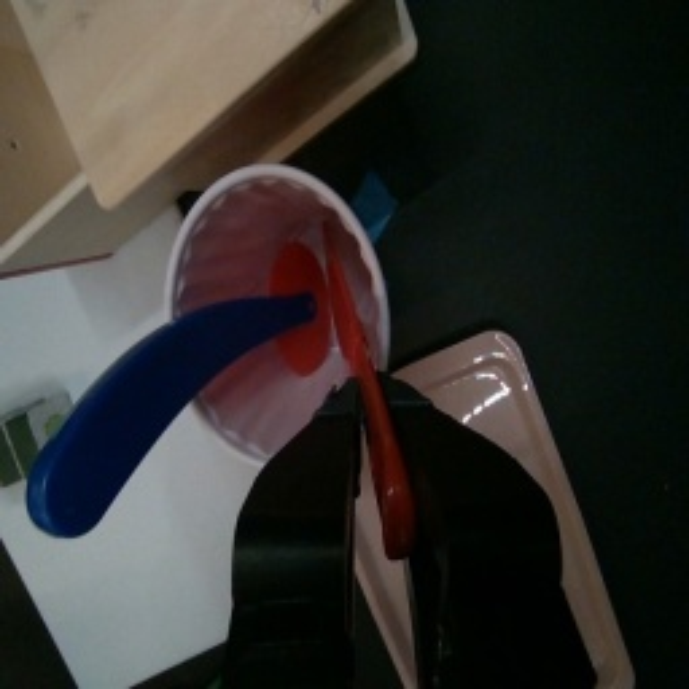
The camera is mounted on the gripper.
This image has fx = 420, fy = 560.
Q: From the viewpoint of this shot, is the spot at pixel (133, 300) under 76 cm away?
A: Yep
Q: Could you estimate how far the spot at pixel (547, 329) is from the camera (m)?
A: Looks like 0.271 m.
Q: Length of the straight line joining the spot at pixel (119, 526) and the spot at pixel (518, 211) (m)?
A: Straight line: 0.363 m.
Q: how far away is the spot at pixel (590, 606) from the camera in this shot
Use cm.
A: 29.8 cm from the camera.
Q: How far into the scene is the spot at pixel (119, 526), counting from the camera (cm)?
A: 35.7 cm or so.
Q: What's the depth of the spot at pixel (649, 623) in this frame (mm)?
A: 295 mm.
